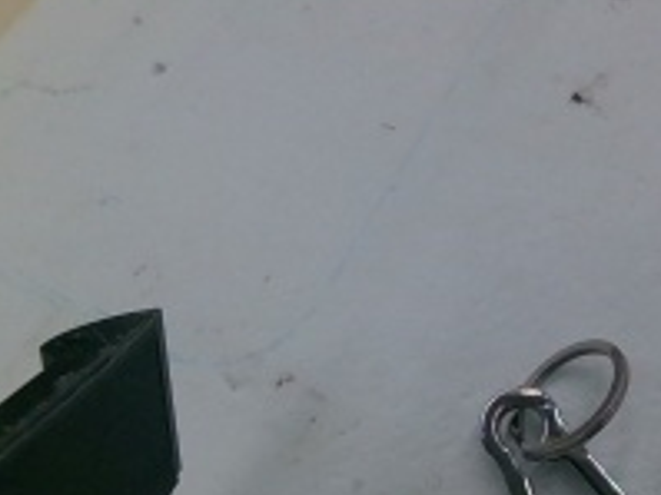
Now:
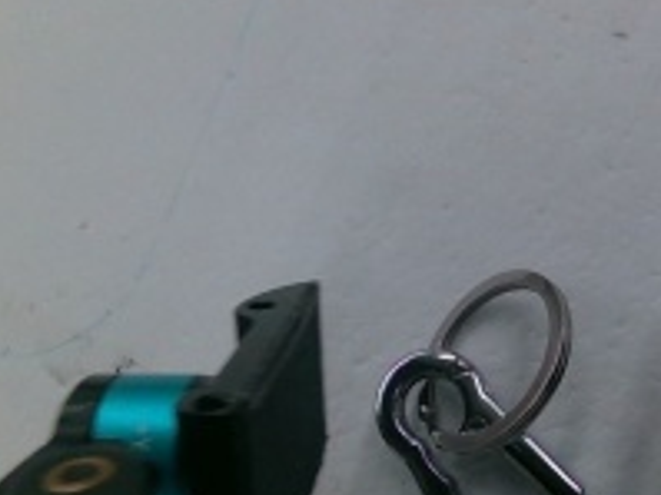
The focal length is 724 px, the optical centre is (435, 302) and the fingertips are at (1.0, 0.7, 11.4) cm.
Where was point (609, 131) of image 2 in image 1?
out of view
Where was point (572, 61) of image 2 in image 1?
[643, 208]
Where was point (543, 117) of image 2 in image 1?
[618, 243]
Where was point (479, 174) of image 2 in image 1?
[570, 275]
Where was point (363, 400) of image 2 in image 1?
[466, 423]
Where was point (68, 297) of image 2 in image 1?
[248, 327]
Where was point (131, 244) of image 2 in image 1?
[302, 296]
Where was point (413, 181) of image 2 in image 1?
[520, 275]
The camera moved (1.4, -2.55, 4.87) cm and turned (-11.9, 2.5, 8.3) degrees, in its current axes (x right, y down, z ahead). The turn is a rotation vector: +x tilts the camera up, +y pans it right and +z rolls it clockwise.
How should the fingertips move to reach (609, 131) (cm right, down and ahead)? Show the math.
In image 1: out of view, so can't triangulate
Depth ~ 12.8 cm
Right of the camera = (x - centre x) * depth / focal length = (609 - 435) * 12.8 / 724 = 3.1 cm
Down from the camera = (y - centre y) * depth / focal length = (131 - 302) * 12.8 / 724 = -3.0 cm
From the fingertips = (right, down, depth) - fingertips = (3.1, -3.0, 12.8) - (1.0, 0.7, 11.4) = (2.1, -3.7, 1.4) cm
Is that point where the fingertips would close? no
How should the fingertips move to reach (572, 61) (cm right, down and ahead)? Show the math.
In image 1: (643, 208)
Lens distortion: small
Without the rotation = (643, 208) rotated by (11.9, -2.5, -8.3) degrees = (592, 22)
Disparity in y = 22 - 61 = -39 px
Pixels from centre = 22 - 302 = -280 px
Depth = (focal length * move down - pixels from centre * move ahead) / disparity = (724 * (-2.55) - (-280) * 4.87) / (-39) = (-1846.2 - (-1363.6)) / (-39) = -482.6 / (-39) = 12.4 cm
Right of the camera = (x - centre x) * depth / focal length = (572 - 435) * 12.4 / 724 = 2.3 cm
Down from the camera = (y - centre y) * depth / focal length = (61 - 302) * 12.4 / 724 = -4.1 cm
From the fingertips = (right, down, depth) - fingertips = (2.3, -4.1, 12.4) - (1.0, 0.7, 11.4) = (1.3, -4.8, 1.0) cm
Is that point where the fingertips would close? no
